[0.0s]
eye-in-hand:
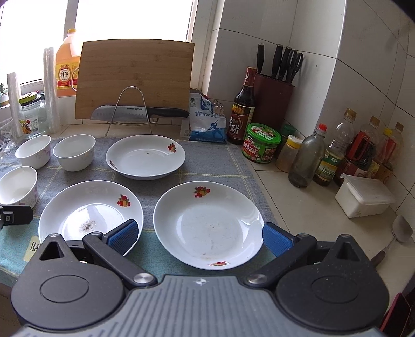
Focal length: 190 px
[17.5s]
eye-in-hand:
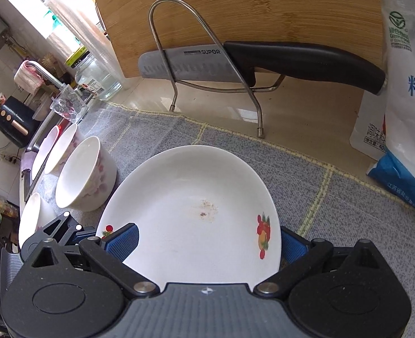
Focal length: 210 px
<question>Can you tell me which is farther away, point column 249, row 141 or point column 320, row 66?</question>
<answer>Point column 249, row 141</answer>
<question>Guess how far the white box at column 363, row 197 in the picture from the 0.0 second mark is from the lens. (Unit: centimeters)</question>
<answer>37.7cm</answer>
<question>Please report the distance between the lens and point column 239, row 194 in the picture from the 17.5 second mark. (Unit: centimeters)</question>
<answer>15.8cm</answer>
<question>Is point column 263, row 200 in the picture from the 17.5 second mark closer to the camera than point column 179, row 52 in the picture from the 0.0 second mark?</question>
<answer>Yes</answer>
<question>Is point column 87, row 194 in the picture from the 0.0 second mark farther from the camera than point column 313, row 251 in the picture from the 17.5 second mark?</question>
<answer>Yes</answer>
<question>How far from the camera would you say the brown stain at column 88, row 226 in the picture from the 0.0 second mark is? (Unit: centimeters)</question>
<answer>28.5cm</answer>
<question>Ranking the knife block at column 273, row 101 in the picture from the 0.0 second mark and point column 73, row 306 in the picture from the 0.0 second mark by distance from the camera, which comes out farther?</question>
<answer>The knife block at column 273, row 101 in the picture from the 0.0 second mark</answer>
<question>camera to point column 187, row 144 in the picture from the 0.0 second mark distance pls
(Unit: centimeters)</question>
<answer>55.4cm</answer>
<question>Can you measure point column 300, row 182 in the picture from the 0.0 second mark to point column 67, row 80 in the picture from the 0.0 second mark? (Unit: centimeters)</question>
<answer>76.4cm</answer>
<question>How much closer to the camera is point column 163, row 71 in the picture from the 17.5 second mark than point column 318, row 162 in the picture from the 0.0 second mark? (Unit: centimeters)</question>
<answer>20.6cm</answer>
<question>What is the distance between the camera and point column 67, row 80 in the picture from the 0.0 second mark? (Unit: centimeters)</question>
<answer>45.2cm</answer>
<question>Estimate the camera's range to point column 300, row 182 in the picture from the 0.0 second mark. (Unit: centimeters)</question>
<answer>47.3cm</answer>
